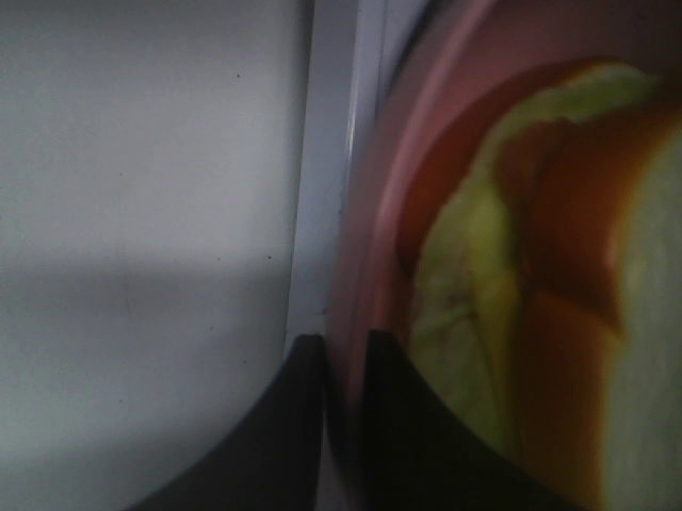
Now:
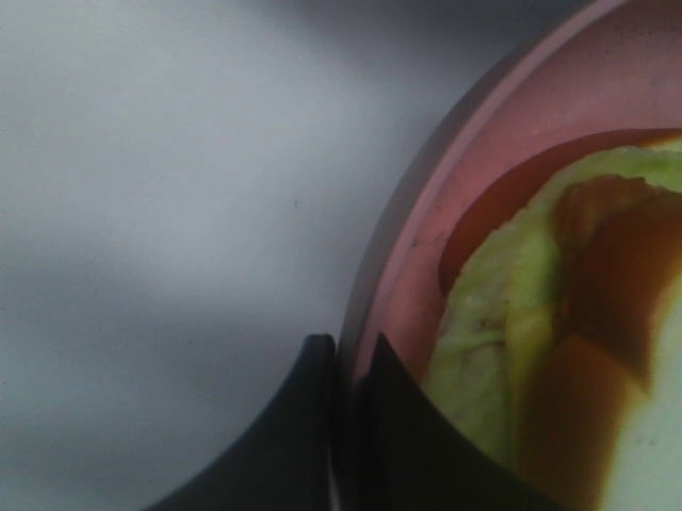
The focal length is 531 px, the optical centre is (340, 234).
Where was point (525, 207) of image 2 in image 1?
moved
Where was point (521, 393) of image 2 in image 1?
moved
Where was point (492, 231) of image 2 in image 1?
moved
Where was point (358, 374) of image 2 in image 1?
on the gripper
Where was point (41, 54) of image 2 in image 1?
out of view
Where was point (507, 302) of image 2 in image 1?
moved
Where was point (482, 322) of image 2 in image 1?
moved
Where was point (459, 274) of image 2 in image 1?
moved
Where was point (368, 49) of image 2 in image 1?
out of view
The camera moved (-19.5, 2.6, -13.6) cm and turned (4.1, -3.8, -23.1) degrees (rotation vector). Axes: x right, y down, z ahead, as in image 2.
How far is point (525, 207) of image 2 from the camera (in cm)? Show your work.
Same point in image 1: it moved, so can't triangulate
Estimated depth: about 11.7 cm
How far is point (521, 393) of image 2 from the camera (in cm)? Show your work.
Same point in image 1: it moved, so can't triangulate
Estimated depth: about 10.9 cm
